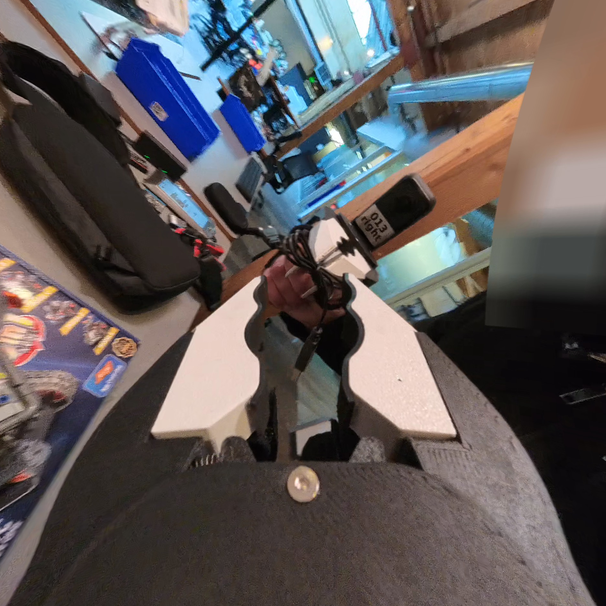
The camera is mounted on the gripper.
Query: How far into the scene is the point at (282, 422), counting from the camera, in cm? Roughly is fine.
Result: Looks like 198 cm.
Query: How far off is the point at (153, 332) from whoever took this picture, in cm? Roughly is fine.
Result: The point at (153, 332) sits about 49 cm away.
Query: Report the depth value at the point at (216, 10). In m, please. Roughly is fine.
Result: About 4.89 m.
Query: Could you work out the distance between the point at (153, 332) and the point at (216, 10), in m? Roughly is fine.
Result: They're about 7.15 m apart.
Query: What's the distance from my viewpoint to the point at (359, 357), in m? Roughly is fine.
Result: About 0.08 m from the camera.
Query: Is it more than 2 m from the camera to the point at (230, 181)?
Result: Nope
